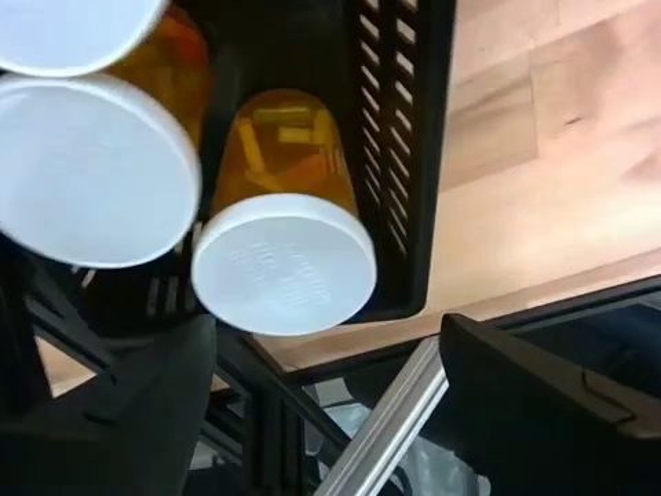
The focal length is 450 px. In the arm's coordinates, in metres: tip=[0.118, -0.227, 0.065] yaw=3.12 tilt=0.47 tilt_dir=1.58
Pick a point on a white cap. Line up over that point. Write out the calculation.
White cap: pixel (284, 252)
Where the gripper would land: (329, 310)
Offset right in the image ~ -0.011 m
Offset up in the image ~ 0.018 m
Image right, in the arm's axes = (cos(yaw), sin(yaw)) = (cos(3.12), sin(3.12)) = (-1.000, 0.022)
Image up, in the arm's axes = (-sin(yaw), cos(yaw)) = (-0.022, -1.000)
Move = offset right * image right + offset up * image up = -0.011 * (-1.000, 0.022) + 0.018 * (-0.022, -1.000) = (0.011, -0.018) m
Goal = tip + move = (0.118, -0.227) + (0.011, -0.018) = (0.129, -0.245) m
Distance to move = sqrt(0.011**2 + (-0.018)**2) = 0.021 m
Lined up before the move (within 0.02 m)? 0.021 >= 0.02, so no
